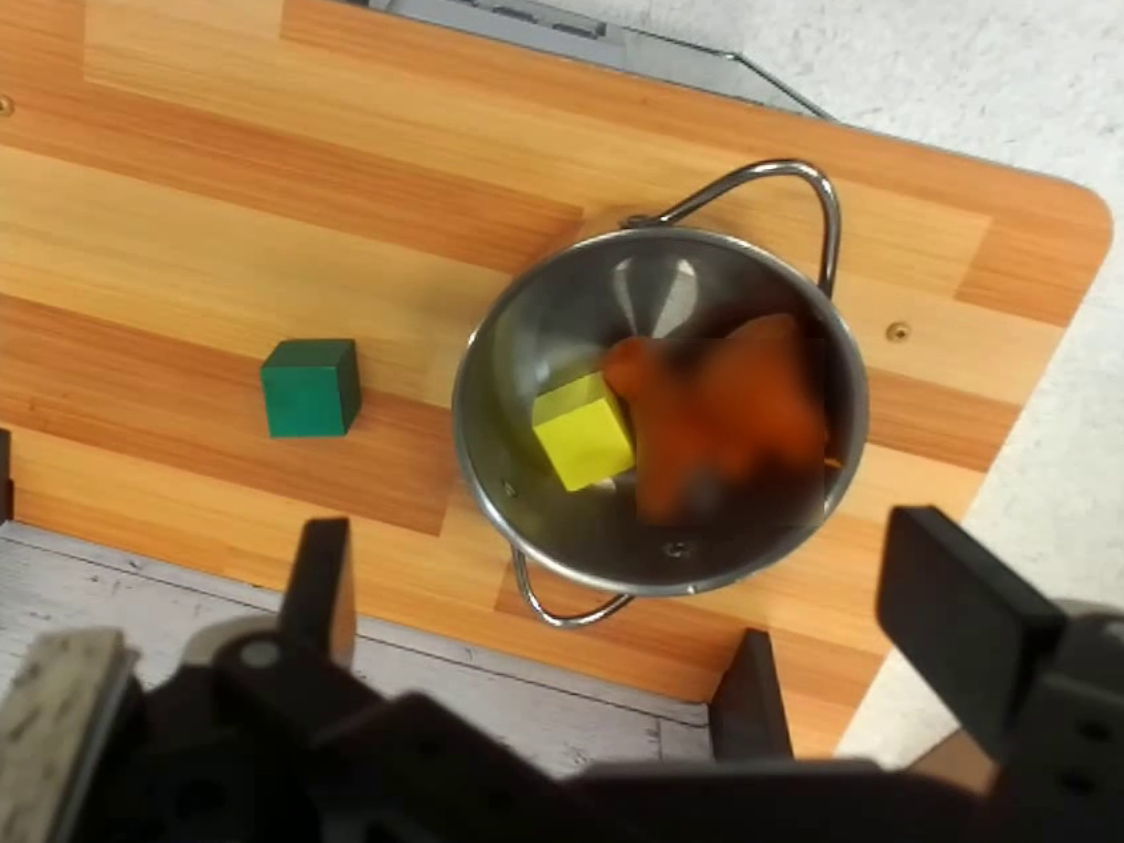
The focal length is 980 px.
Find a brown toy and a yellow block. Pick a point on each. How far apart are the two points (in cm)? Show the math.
Brown toy: pixel (747, 412), depth ≈ 32.3 cm
Yellow block: pixel (583, 438), depth ≈ 34.2 cm
Gap in the image plane ≈ 5.2 cm
Depth gap = 34.2 - 32.3 = 1.9 cm
Straight-line distance = √(gap in the image plane² + depth gap²) = √(5.2² + 1.9²) = 5.5 cm
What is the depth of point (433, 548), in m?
0.409
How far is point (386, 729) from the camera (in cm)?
9.2
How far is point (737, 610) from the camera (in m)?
0.402
